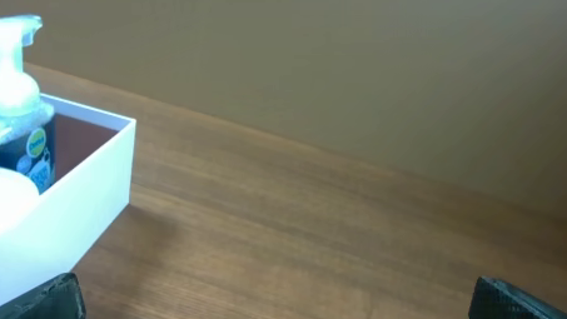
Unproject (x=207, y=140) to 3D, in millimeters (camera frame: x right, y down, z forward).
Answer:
(-106, -26, 564)

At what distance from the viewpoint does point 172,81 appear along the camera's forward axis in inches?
24.71

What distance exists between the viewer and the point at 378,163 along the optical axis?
2.083 ft

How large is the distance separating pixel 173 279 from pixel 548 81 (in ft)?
1.761

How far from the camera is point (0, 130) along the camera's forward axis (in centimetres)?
28.3

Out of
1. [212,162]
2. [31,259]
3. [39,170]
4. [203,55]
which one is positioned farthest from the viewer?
[203,55]

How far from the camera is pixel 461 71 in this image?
0.554 meters

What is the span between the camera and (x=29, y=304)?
76 millimetres

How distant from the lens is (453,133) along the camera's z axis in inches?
23.40

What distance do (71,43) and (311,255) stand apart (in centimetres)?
50.1

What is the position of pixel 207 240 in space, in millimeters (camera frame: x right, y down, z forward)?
(-72, 77, 388)

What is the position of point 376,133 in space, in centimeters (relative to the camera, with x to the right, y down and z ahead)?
(14.0, -4.0, 61.3)

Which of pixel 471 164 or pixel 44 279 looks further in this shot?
pixel 471 164

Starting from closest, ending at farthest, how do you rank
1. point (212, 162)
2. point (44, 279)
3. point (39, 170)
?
point (44, 279)
point (39, 170)
point (212, 162)

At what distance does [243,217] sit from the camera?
1.428 feet

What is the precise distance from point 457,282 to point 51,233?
0.380m

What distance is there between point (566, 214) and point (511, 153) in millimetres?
143

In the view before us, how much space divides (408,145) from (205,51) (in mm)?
335

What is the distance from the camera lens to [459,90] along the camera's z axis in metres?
0.566

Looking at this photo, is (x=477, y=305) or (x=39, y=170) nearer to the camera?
(x=477, y=305)

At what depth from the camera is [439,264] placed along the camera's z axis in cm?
44.7

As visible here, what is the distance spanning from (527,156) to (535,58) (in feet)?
0.485
